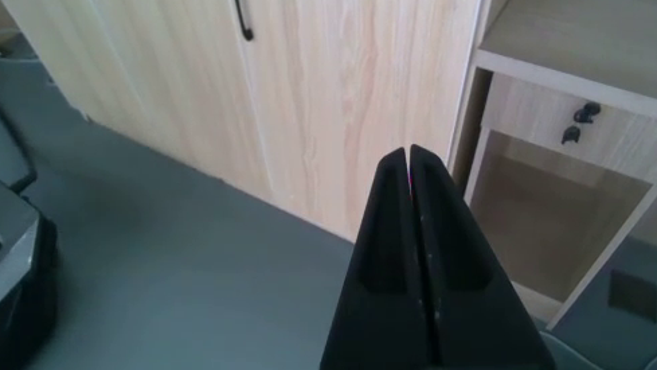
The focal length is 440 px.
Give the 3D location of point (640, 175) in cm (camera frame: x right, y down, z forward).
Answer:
(43.7, -1.3, 58.1)

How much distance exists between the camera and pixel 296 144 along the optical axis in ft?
3.008

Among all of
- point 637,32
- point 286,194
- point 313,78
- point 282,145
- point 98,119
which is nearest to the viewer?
point 637,32

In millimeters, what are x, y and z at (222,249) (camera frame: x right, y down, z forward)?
(-262, 163, 1137)

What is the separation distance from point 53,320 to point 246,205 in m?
0.499

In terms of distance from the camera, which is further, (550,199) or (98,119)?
(98,119)

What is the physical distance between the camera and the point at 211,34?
2.683 ft

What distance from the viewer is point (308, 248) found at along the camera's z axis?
3.675 ft

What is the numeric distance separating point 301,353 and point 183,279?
1.137 ft

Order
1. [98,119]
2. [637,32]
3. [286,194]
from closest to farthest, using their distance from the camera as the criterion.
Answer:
[637,32], [286,194], [98,119]

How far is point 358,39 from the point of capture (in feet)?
2.148

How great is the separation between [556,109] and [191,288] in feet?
2.891

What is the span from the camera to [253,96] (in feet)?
2.888

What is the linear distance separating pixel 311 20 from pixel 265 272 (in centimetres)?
63.2

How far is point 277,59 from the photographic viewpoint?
77.3cm

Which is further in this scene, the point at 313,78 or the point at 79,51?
the point at 79,51

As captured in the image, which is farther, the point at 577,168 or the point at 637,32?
the point at 577,168

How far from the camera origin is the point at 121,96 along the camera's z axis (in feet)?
3.812

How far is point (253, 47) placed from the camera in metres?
0.782

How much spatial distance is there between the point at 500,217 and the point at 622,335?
0.375 meters

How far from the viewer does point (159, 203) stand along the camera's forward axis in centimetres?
123.8

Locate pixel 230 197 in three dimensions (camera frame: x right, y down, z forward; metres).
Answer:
(-0.263, 0.034, 1.236)

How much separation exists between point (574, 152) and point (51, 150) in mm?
1423
